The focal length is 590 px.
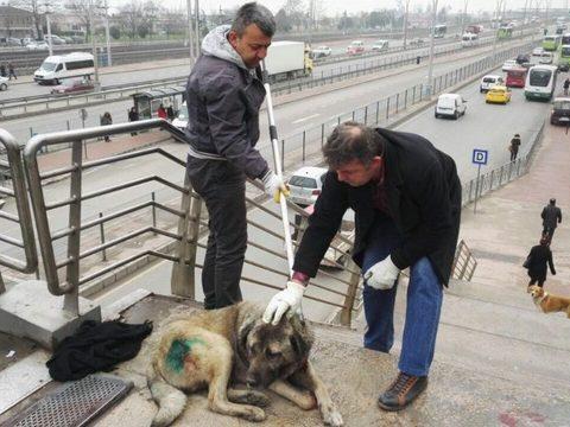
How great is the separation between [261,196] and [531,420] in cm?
1379

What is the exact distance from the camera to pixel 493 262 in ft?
45.9

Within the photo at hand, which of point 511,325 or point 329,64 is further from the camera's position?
point 329,64

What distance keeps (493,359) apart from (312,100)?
3317 centimetres

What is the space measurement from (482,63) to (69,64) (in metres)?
40.6

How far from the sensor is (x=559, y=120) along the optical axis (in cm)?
3276

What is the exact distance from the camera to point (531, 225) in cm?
1705

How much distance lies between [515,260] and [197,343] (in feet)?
42.0

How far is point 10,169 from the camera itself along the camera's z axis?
291cm

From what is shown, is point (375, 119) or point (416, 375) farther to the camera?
point (375, 119)

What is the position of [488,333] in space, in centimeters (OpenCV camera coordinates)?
(219, 130, 624)

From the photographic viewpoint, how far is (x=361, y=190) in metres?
3.13

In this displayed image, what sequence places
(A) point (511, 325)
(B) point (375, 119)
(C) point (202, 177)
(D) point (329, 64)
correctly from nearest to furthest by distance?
(C) point (202, 177), (A) point (511, 325), (B) point (375, 119), (D) point (329, 64)

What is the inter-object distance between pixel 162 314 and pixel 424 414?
1.81 m

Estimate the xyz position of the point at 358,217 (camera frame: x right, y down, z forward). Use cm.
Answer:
(42, 2, 335)

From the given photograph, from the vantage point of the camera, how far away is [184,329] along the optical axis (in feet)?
10.1

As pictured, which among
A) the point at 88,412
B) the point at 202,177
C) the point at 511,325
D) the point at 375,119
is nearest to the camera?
the point at 88,412

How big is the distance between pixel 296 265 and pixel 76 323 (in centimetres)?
132

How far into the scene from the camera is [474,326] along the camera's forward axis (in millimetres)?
6601

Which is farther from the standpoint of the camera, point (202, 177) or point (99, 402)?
point (202, 177)

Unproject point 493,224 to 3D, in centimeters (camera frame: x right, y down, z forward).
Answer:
(610, 33, 1698)

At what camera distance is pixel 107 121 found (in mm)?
22782

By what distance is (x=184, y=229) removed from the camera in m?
4.22
